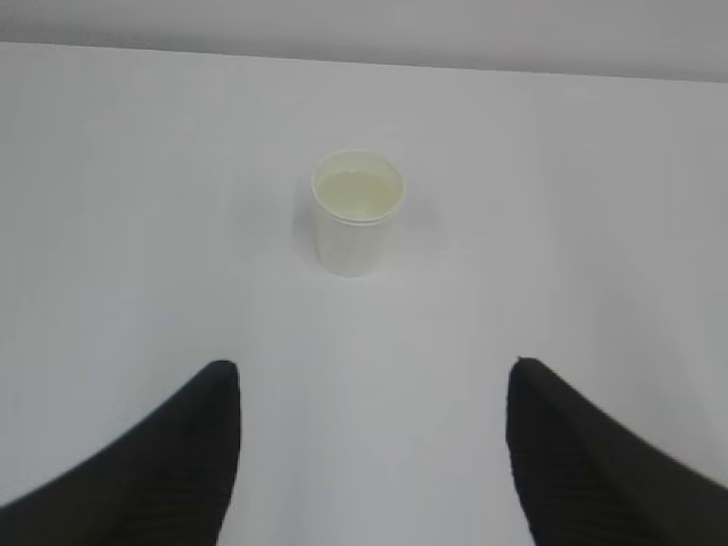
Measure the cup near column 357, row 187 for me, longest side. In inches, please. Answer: approx. 4 in
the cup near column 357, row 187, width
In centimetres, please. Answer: approx. 6 cm
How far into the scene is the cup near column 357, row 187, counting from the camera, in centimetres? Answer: approx. 45 cm
